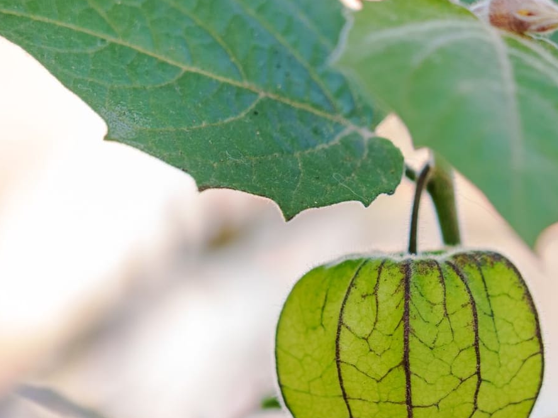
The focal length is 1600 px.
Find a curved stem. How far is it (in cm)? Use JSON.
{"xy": [417, 203], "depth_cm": 21.0}
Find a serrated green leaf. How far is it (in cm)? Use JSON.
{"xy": [501, 110], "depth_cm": 16.1}
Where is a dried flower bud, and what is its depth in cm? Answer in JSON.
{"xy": [524, 12], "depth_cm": 19.2}
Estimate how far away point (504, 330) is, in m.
0.198
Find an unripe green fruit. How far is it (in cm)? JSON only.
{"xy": [412, 359], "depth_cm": 19.7}
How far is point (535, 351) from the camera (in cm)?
19.9
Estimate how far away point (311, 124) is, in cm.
21.3
